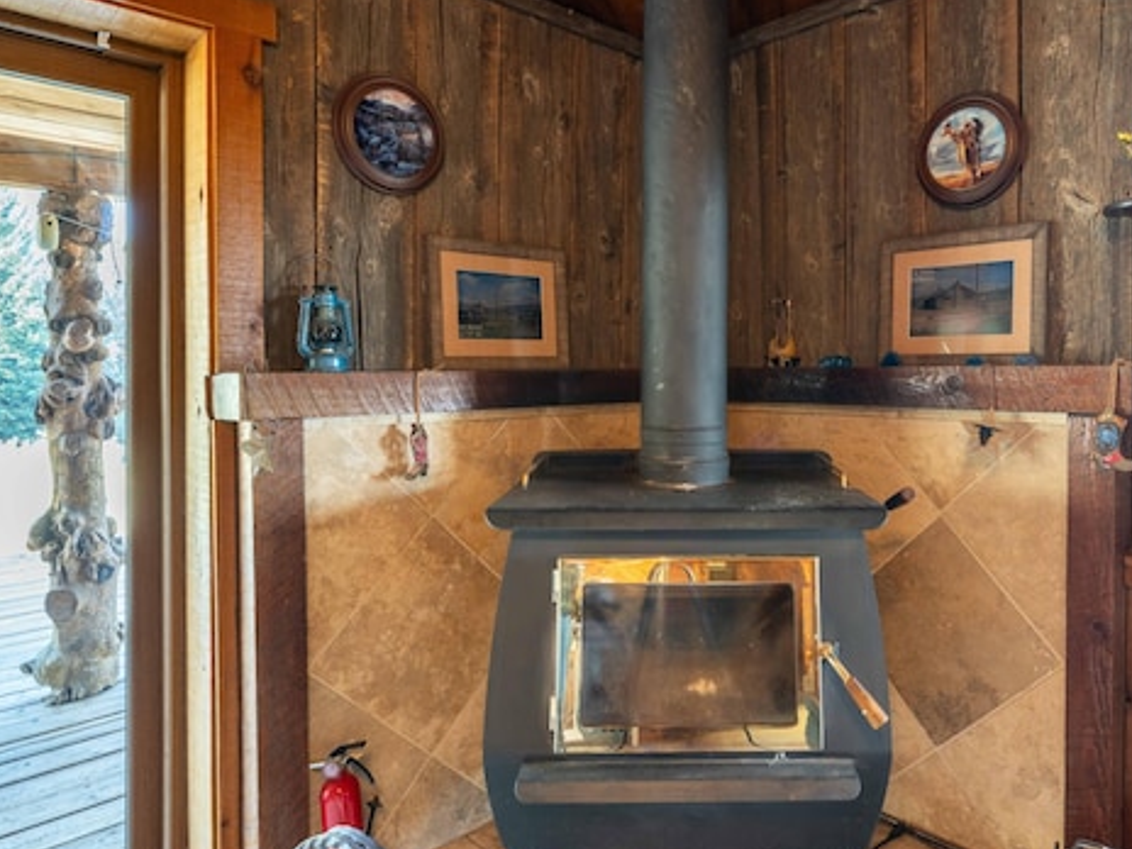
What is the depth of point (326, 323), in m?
1.652
